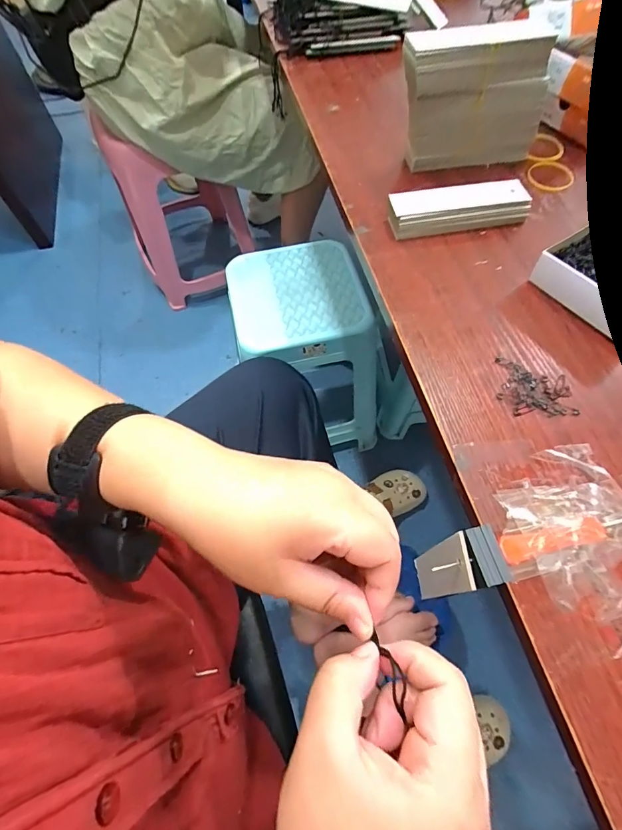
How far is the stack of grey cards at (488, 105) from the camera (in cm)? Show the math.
Opposite edges: (402, 47), (554, 47)
True span ~ 14.3 cm
Span in pixels = 554 - 402 = 152 px
Focal length ~ 390 px
Depth = focal length * true span / span in pixels = 390 * 14.3 / 152 = 36.7 cm
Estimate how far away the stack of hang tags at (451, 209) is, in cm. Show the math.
Opposite edges: (388, 218), (532, 199)
True span ~ 13.4 cm
Span in pixels = sqrt((532 - 388)**2 + (218 - 199)**2) = 145 px
Depth = focal length * true span / span in pixels = 390 * 13.4 / 145 = 36.0 cm
